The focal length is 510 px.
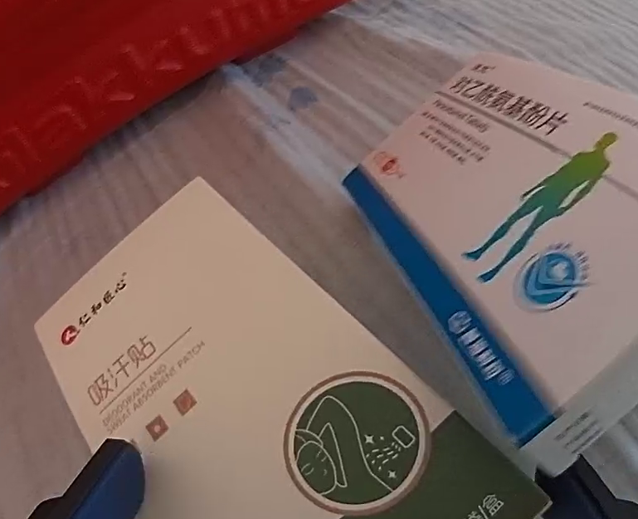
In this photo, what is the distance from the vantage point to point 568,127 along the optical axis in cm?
10.6

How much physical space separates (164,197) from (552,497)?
18.6 cm

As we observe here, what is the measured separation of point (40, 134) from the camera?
0.666 feet

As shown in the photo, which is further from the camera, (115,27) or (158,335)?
(115,27)

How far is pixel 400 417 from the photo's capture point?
0.341 ft

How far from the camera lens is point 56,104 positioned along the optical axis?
0.196m

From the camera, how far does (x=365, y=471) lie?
3.95 inches

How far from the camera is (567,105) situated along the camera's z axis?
0.360ft

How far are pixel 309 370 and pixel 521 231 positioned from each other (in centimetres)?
5.7

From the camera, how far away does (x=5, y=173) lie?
8.12 inches

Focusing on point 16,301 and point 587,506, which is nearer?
point 587,506

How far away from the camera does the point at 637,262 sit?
0.075 meters

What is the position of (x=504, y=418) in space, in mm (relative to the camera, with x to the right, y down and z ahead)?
(31, 26, 77)

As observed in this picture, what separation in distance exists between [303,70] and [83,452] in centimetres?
19.4

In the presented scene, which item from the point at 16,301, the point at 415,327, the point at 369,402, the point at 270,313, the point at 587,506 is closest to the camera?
the point at 587,506

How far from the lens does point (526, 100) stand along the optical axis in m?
0.124

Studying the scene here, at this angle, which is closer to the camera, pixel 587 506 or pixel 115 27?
pixel 587 506

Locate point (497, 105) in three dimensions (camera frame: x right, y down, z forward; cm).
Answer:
(4.9, -4.4, 13.2)

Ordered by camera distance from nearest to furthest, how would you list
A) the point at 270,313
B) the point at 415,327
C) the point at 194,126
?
the point at 270,313, the point at 415,327, the point at 194,126

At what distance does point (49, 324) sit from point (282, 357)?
88 mm

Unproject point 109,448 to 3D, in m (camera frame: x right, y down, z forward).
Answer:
(-0.049, 0.043, 0.106)

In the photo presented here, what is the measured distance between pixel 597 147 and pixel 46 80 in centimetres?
20.2

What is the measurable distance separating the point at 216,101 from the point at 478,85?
0.139 metres
